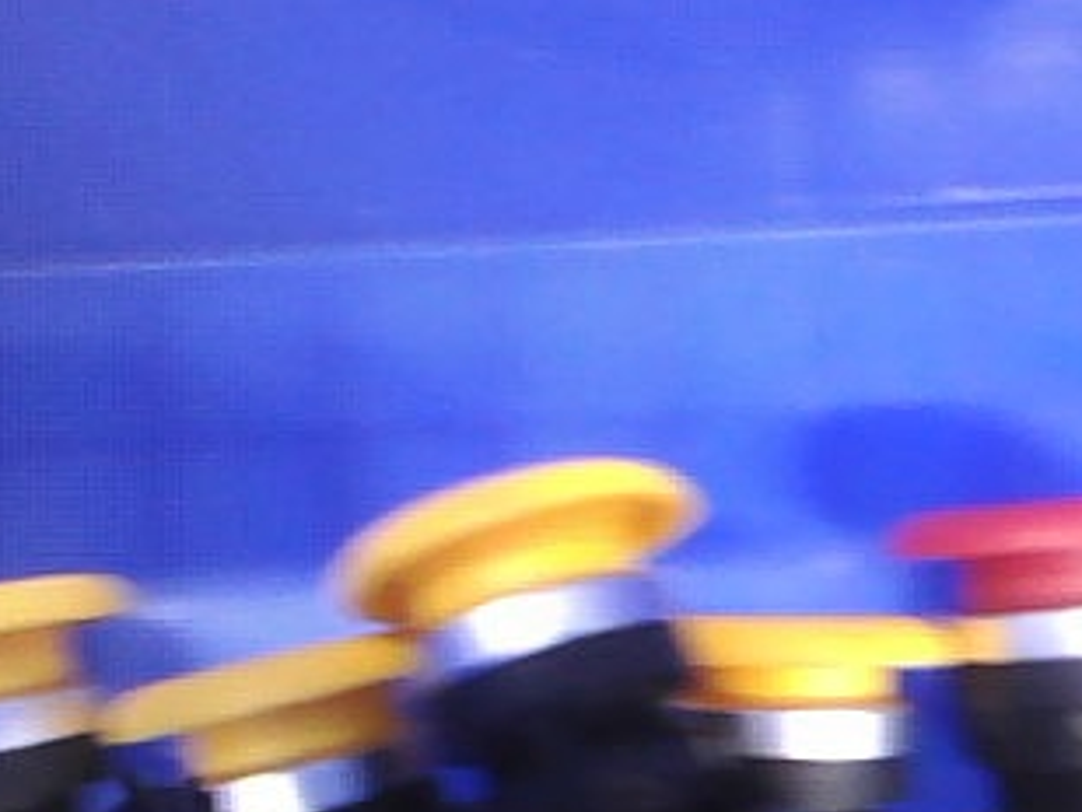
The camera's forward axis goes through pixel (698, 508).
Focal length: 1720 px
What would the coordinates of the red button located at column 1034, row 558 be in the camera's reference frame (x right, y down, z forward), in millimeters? 38, 6, 194
